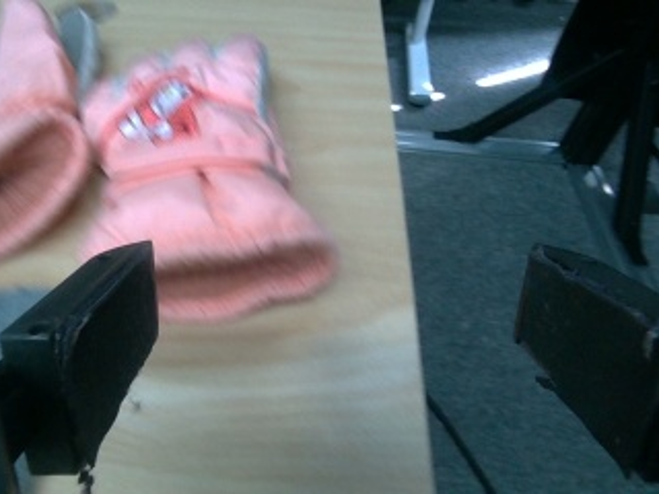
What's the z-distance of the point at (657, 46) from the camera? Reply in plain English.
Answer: The depth is 103 cm.
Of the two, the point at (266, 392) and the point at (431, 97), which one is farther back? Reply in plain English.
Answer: The point at (431, 97) lies farther out.
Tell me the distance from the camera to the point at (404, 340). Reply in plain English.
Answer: 19 cm, roughly.
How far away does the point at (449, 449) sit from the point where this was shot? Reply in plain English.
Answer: Estimated at 76 cm.
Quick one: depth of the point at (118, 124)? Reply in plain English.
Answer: The camera is 21 cm from the point at (118, 124).
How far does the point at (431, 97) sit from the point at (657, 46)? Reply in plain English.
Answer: About 54 cm.
